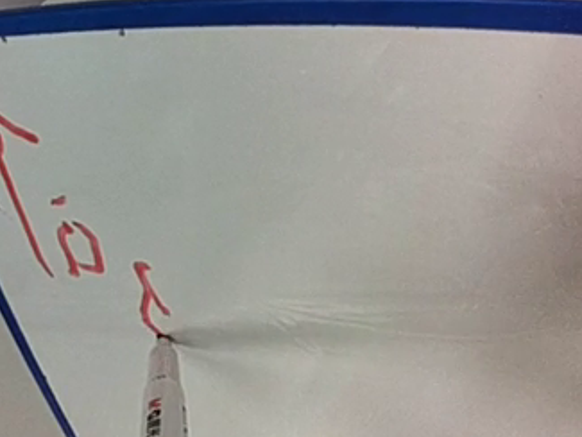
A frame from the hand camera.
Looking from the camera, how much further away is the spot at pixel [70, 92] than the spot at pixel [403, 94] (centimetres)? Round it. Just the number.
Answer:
3
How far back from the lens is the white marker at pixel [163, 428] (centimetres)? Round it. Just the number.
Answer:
11
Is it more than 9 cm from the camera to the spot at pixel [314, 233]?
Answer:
Yes.
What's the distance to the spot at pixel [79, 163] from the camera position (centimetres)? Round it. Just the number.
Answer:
14
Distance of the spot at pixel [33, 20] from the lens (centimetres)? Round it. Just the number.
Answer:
12
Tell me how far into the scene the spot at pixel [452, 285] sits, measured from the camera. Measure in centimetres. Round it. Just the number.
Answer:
13
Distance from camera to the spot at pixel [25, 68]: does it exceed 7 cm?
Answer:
Yes.
